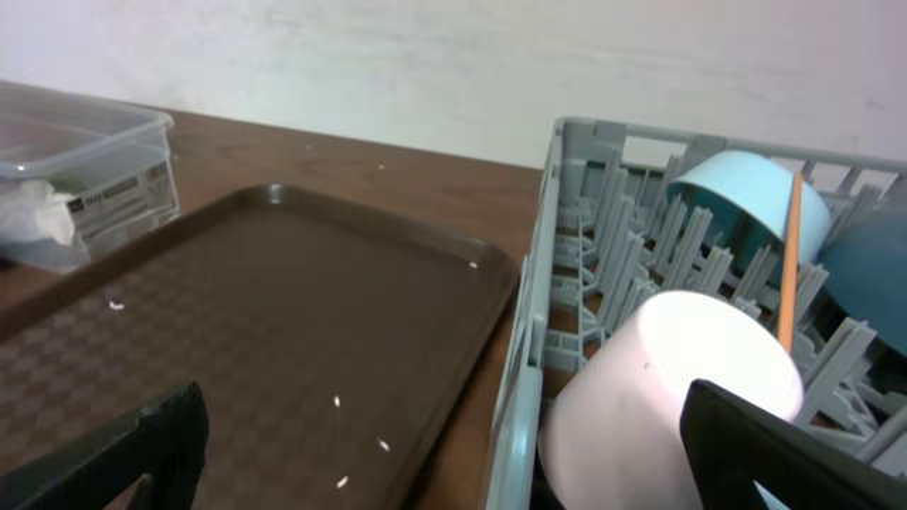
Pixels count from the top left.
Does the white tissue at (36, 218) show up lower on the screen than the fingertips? No
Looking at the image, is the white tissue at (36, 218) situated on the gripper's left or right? Left
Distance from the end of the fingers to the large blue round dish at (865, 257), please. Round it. ~14 inches
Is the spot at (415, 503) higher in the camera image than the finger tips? No
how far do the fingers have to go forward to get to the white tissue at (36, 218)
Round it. ~9 inches
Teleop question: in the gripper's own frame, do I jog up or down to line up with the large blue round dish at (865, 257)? Down
